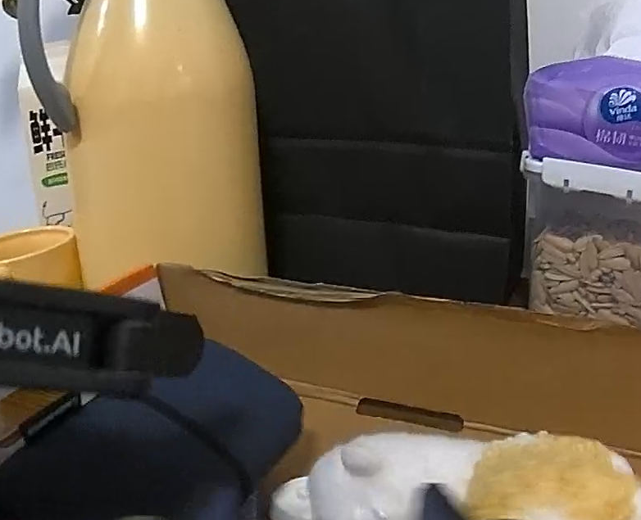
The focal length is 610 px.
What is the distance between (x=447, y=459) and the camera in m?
0.206

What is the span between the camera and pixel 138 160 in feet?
1.223

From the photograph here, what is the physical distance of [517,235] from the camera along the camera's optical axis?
0.432 m

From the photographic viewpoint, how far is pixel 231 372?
0.253 metres

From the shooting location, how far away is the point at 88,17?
36.4 cm

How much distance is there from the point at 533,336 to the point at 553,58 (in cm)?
30.7

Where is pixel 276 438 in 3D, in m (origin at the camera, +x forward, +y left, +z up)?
(0.232, 0.017, -0.070)

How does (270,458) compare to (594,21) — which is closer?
(270,458)

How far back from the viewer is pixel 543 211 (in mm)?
396

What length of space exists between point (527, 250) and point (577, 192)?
0.268 feet

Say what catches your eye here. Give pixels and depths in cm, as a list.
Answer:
- plush toy (488, 482): 18.3 cm

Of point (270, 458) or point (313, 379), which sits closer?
point (270, 458)

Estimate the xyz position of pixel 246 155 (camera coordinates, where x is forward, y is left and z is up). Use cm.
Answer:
(41.4, 5.1, 7.3)

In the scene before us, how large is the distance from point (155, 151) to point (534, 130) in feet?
0.811

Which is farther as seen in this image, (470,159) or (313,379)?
(470,159)

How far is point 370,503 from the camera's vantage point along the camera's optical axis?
200mm

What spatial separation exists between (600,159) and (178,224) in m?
0.276

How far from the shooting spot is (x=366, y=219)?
0.473 meters
